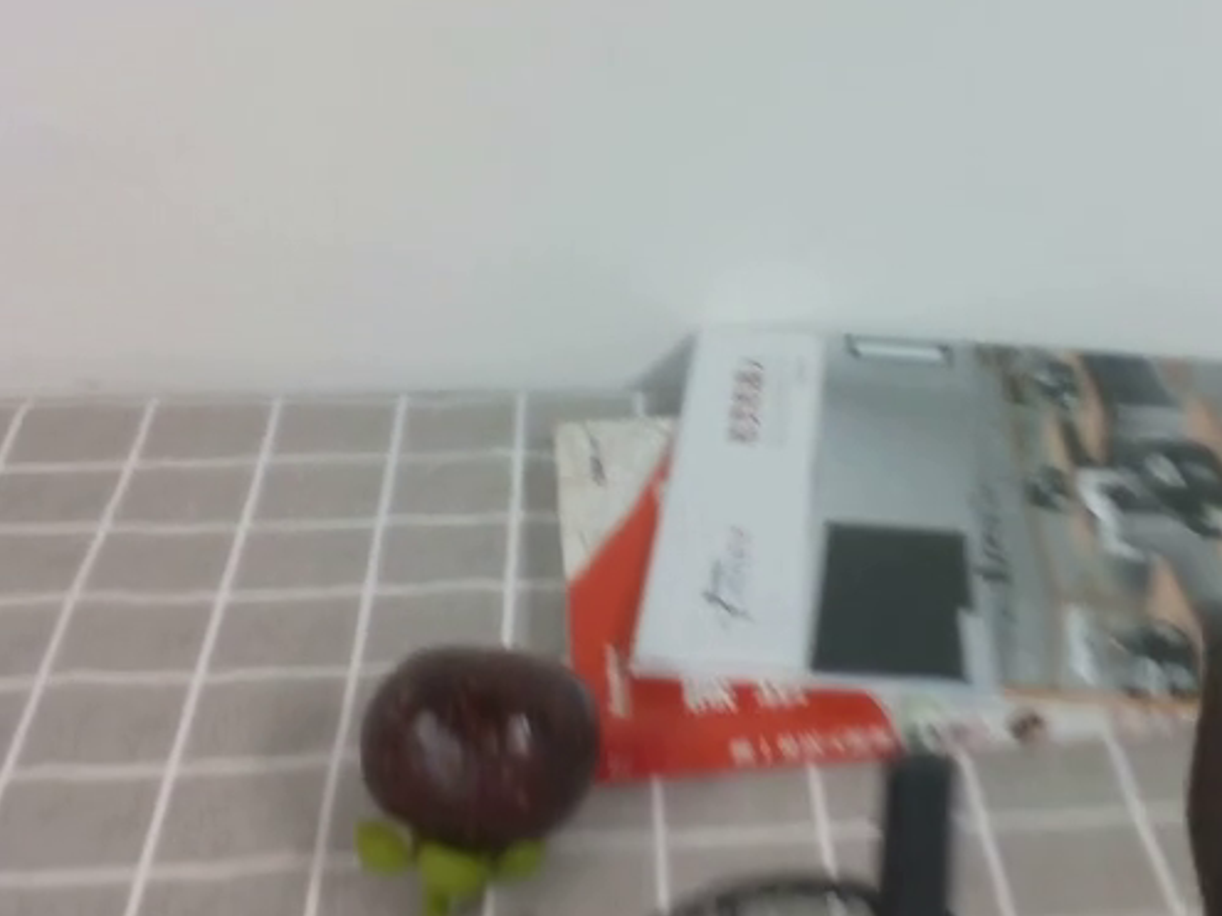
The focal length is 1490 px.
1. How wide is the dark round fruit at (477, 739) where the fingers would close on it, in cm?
6.7 centimetres
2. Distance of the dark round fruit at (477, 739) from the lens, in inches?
16.5 inches
